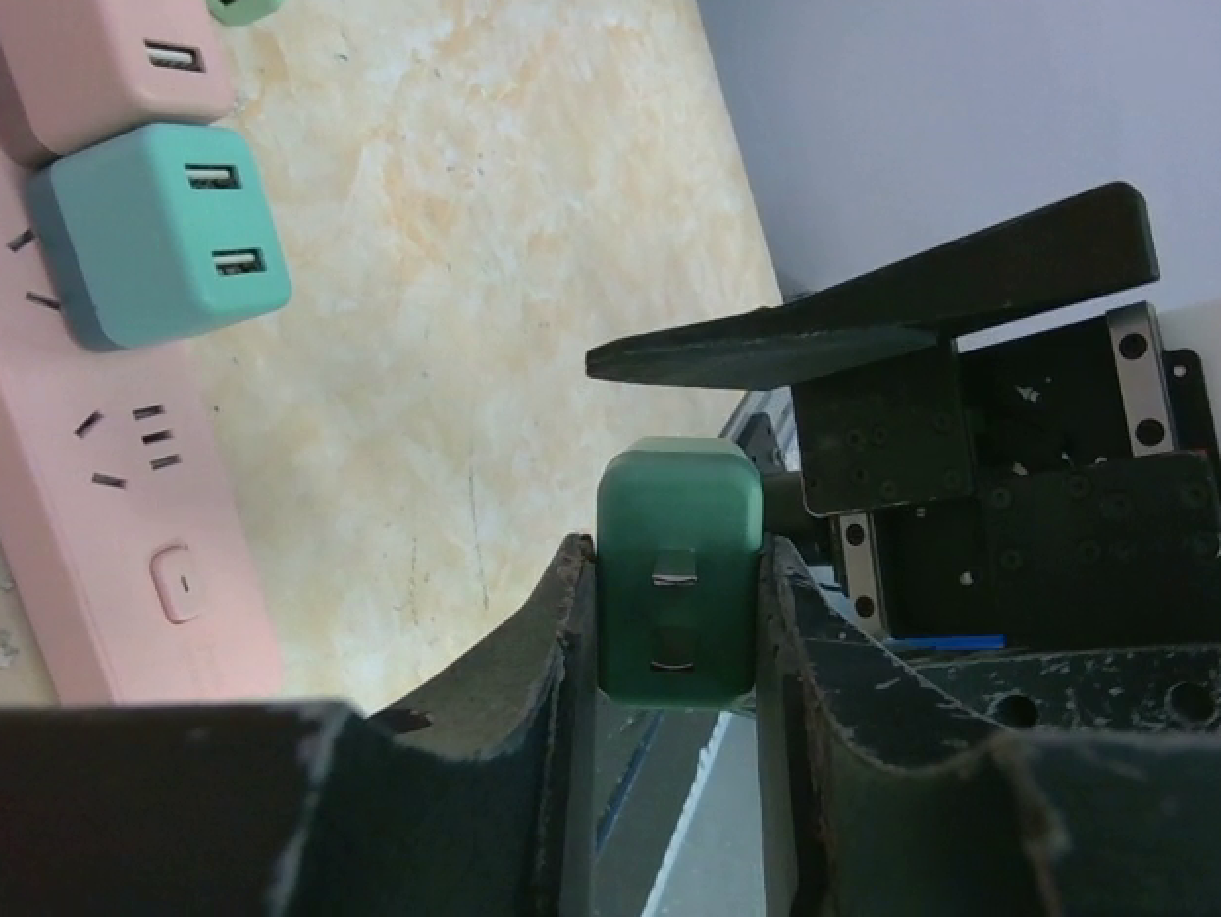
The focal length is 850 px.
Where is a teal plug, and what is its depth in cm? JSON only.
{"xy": [146, 205], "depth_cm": 17.0}
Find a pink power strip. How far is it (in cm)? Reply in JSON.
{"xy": [83, 425], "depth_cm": 19.1}
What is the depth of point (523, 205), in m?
0.40
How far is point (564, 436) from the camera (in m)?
0.41
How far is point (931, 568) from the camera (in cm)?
21.9
